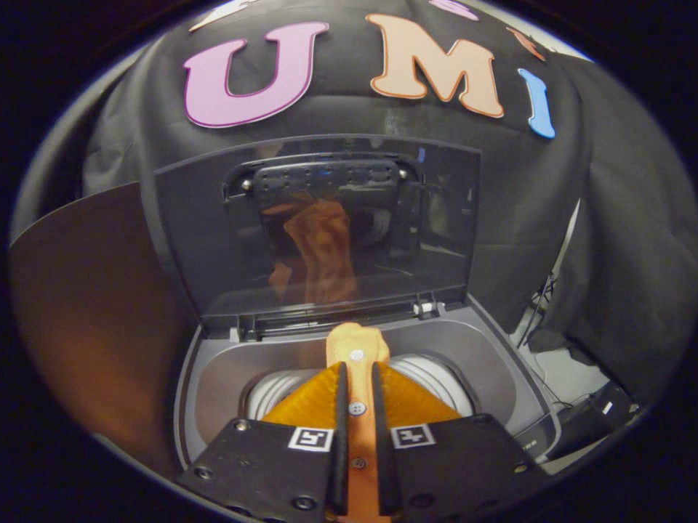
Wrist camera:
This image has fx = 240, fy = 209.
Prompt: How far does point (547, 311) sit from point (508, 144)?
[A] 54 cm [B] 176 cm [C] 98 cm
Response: C

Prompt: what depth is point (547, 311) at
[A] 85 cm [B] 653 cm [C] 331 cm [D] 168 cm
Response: A

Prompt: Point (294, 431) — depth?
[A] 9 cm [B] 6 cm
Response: B

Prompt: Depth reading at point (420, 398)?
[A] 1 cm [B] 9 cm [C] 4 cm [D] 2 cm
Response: B

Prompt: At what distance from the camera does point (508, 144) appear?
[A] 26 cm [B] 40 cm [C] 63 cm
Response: B

